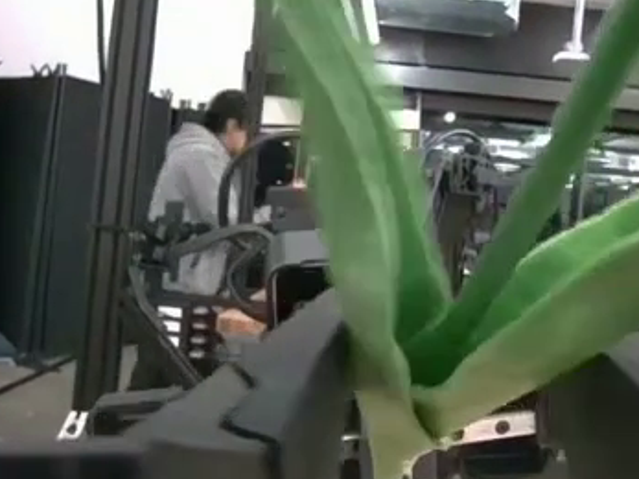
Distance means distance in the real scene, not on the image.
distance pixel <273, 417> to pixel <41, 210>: 3.7 m.
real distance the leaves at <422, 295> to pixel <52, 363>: 3.8 m.
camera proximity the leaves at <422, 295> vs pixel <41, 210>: The leaves at <422, 295>.
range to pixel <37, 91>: 3.5 m.
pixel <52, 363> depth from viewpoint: 3.5 m.
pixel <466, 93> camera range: 4.5 m.
